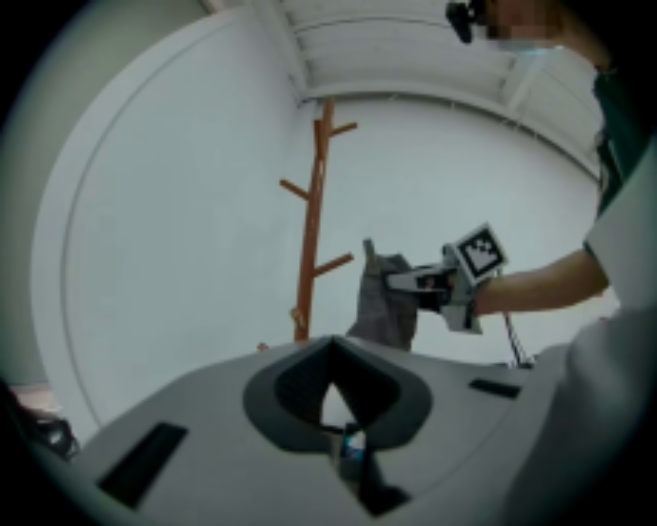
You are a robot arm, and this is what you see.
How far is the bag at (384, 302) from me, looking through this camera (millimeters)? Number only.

262

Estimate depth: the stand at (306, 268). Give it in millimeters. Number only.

321

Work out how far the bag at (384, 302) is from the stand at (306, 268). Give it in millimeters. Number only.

168

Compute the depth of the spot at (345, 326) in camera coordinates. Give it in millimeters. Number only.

857

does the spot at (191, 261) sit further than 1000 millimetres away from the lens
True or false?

false

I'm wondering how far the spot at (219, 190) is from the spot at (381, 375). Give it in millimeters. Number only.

834

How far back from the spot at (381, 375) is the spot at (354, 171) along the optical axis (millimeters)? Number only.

878

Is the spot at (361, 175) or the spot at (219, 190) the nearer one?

spot at (219, 190)

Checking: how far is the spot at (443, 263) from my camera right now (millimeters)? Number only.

202

